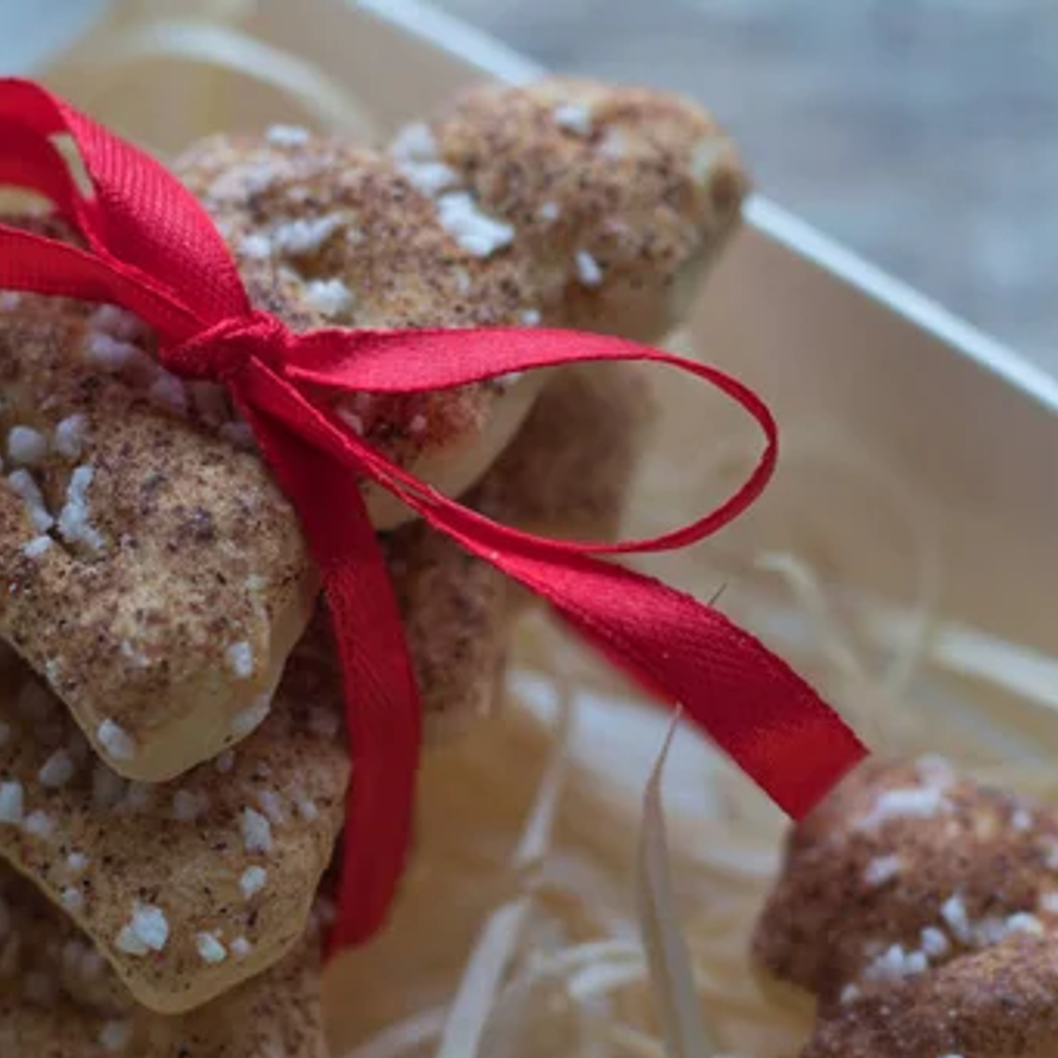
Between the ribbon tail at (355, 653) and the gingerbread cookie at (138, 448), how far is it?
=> 19 mm.
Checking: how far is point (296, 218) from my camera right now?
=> 203 mm.
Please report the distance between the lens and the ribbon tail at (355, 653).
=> 194 mm.
